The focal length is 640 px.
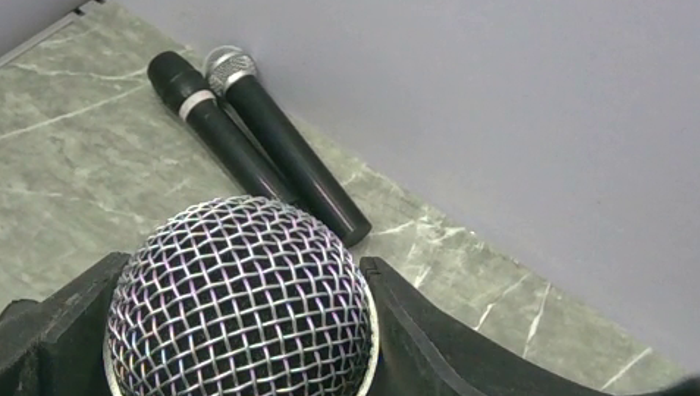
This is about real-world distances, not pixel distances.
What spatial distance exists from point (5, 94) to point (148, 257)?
0.557 metres

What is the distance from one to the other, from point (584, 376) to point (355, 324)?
47.4 centimetres

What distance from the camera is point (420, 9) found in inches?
18.99

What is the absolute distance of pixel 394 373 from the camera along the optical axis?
0.106m

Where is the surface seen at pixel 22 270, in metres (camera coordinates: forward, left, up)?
(0.480, 0.261, -0.058)

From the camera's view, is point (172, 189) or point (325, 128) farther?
point (325, 128)

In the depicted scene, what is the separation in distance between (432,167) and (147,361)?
0.484 m

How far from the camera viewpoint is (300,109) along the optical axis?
0.620 metres

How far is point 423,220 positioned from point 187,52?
299mm

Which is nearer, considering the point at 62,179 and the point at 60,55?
the point at 62,179

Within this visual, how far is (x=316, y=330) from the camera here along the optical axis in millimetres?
107

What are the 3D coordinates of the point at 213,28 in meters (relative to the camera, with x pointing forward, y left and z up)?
(0.617, 0.136, 0.168)

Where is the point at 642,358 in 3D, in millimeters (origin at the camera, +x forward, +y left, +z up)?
(554, -236, -131)

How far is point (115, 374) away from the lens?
107 mm

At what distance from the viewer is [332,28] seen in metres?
0.538

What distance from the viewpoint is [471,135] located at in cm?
52.9

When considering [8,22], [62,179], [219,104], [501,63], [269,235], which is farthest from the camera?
[8,22]

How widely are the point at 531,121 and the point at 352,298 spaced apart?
0.406 metres

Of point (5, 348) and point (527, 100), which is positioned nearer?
point (5, 348)

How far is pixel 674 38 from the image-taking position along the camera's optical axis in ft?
1.319

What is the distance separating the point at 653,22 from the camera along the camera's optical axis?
402mm

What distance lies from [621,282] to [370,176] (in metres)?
0.225

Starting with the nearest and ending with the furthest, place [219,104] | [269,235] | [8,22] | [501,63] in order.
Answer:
[269,235] → [501,63] → [219,104] → [8,22]
